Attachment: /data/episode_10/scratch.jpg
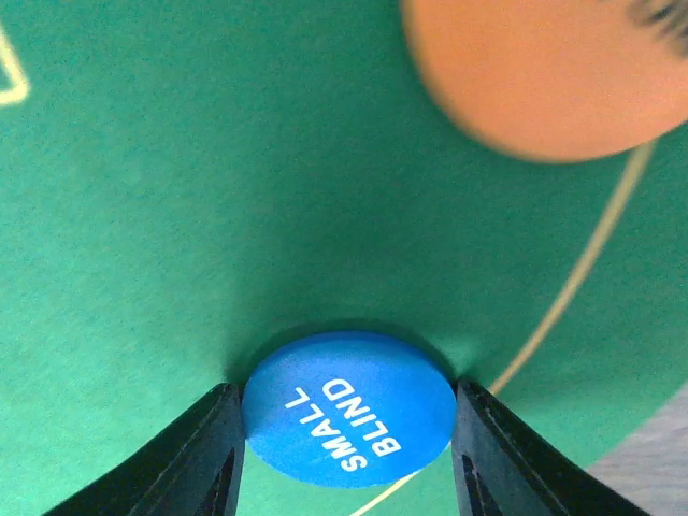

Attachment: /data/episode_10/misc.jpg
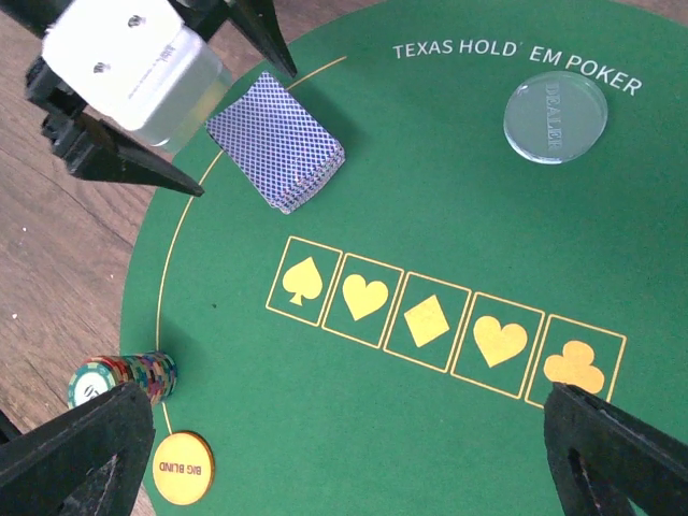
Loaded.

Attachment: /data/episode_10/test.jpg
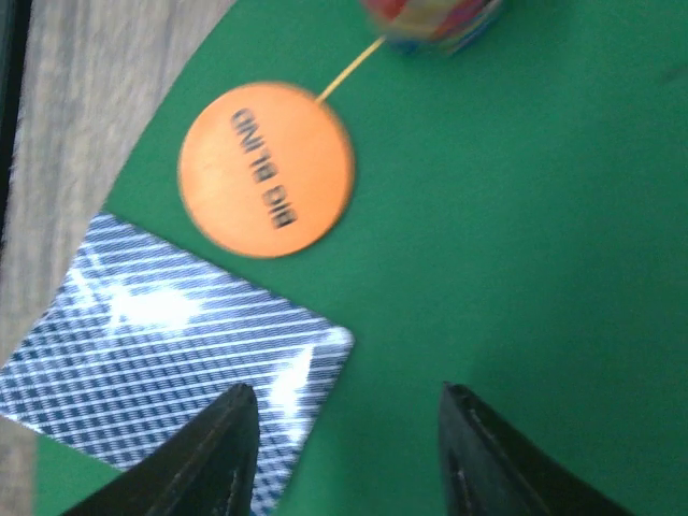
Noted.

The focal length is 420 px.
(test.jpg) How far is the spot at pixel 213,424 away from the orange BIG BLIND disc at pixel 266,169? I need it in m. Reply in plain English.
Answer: The distance is about 0.071 metres.
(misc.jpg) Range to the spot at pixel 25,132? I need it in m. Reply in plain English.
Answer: Estimated at 0.404 metres.
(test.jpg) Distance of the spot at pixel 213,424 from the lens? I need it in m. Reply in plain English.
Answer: It's 0.073 metres away.
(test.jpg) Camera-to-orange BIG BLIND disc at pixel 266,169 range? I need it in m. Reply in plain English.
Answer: It's about 0.118 metres away.
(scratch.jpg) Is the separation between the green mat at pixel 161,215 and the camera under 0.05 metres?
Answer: No.
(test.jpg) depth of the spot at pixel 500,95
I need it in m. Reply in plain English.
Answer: It's roughly 0.119 metres from the lens.
